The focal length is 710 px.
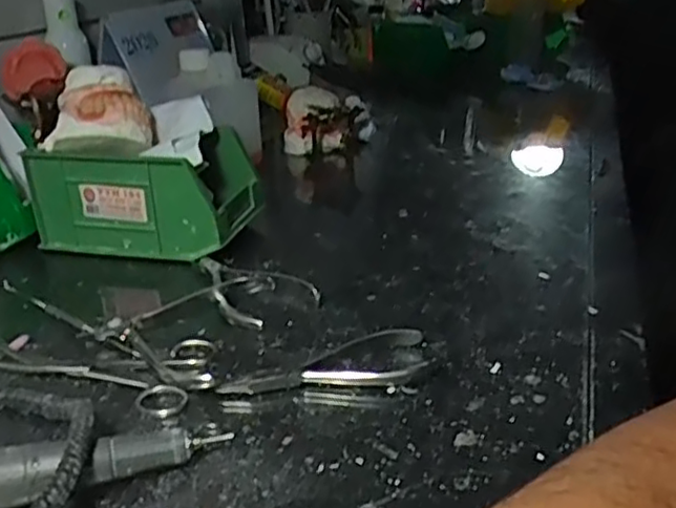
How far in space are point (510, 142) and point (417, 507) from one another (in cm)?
133.1

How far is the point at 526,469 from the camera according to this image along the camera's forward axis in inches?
13.14

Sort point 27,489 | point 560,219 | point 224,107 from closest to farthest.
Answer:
point 27,489 < point 560,219 < point 224,107

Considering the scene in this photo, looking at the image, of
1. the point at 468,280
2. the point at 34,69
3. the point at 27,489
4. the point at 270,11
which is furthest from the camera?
the point at 270,11

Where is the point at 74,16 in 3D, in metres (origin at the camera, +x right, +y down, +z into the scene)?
(-0.307, -0.276, 0.820)

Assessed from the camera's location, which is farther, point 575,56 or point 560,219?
point 575,56

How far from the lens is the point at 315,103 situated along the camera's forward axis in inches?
32.62

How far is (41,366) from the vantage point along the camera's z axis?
42.8 centimetres

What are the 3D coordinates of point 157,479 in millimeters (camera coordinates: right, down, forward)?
(-87, 108, 339)

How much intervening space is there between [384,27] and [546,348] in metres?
1.209

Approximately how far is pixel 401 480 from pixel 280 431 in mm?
72

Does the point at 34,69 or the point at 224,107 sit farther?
the point at 224,107

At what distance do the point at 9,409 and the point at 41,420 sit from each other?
2.5 centimetres

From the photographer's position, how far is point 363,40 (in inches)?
61.05

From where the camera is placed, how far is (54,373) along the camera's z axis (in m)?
0.425

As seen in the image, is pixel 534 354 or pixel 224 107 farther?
pixel 224 107

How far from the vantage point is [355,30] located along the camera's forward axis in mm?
1543

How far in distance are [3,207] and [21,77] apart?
186 mm

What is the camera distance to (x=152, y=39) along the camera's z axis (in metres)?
0.945

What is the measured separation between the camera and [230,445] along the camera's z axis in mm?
358

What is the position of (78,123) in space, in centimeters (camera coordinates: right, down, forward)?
(-20.1, -10.1, 54.5)

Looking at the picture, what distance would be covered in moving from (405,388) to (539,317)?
123mm

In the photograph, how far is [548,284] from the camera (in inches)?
19.99
